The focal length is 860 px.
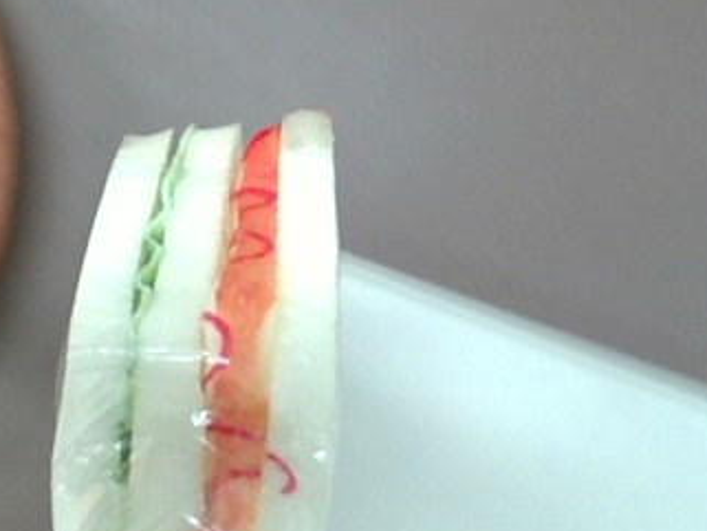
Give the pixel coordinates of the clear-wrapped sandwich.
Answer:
[201, 446]

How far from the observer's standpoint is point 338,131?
16.86 inches

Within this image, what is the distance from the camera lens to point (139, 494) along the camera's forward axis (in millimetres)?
130

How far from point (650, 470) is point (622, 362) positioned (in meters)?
0.060

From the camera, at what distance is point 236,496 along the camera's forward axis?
0.431 feet

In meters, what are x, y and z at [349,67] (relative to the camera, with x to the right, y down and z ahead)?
(-0.003, -0.095, 0.427)

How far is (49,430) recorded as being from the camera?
421 millimetres

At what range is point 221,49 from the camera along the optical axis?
0.418m

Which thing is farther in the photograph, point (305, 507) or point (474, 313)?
point (474, 313)

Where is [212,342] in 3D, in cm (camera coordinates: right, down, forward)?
(-2.5, 1.3, 14.6)

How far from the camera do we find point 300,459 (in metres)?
0.137

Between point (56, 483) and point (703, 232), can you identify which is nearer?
point (56, 483)

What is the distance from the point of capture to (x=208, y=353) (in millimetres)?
145

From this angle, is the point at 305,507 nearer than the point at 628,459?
Yes

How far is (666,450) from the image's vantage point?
45.8 centimetres

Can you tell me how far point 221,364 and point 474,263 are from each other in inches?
12.16

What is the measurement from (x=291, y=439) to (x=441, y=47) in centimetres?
32.6

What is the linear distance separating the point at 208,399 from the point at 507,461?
336mm
